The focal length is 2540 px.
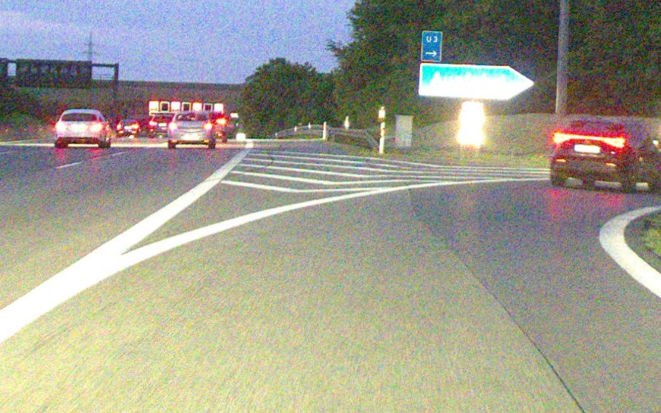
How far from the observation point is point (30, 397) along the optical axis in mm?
12713

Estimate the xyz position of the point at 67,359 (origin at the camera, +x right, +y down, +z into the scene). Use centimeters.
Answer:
(-149, 86, 1453)

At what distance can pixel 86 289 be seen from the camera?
19813 mm

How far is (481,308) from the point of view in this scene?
18564 millimetres

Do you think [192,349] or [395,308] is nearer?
[192,349]

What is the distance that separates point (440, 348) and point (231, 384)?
2.44 m

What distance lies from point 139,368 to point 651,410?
10.1 ft

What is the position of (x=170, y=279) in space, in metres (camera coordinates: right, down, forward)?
(-1.31, 0.60, 21.01)

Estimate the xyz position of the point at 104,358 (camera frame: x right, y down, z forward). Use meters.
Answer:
(-1.29, 0.86, 14.59)

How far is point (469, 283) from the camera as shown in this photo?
839 inches

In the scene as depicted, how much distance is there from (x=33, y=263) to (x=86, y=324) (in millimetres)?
6154

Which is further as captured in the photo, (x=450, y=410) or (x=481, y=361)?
(x=481, y=361)

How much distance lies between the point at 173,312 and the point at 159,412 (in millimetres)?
5495

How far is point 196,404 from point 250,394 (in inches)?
19.7

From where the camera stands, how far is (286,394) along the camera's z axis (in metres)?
13.0

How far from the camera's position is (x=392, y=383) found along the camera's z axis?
13.5 meters

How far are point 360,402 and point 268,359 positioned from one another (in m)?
2.07

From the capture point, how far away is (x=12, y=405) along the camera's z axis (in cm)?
1241

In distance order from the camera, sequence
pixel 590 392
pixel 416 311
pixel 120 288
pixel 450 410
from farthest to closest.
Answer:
1. pixel 120 288
2. pixel 416 311
3. pixel 590 392
4. pixel 450 410

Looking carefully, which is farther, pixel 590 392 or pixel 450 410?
pixel 590 392

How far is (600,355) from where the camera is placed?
50.3 ft

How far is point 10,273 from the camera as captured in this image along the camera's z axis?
21.8 metres

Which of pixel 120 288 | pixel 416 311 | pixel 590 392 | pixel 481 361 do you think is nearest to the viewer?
pixel 590 392
